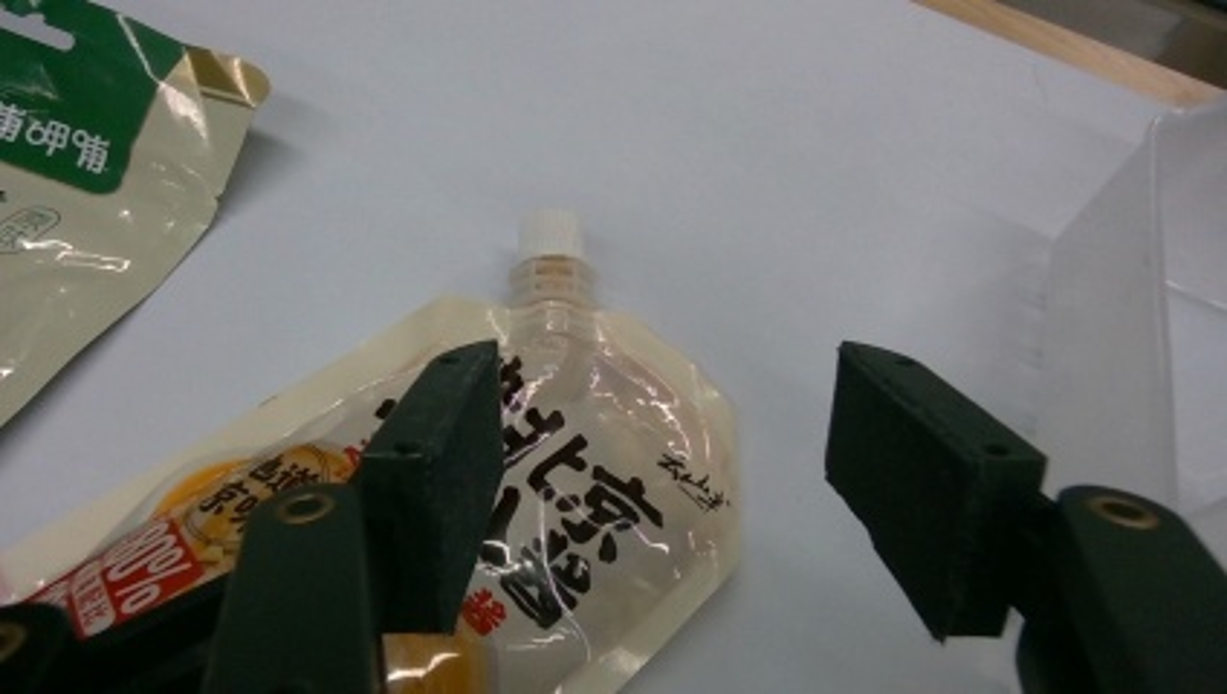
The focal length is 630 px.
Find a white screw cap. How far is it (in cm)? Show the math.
Location: (551, 238)
Endpoints: (522, 234), (580, 234)
Apparent size = 580 − 522 = 58 px
Actual size ≈ 1.7 cm
Distance = focal length × actual size ÷ apparent size = 630 × 1.7 ÷ 58 = 18.5 cm
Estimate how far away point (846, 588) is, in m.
0.14
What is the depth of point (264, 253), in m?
0.17
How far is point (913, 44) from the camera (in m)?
0.27
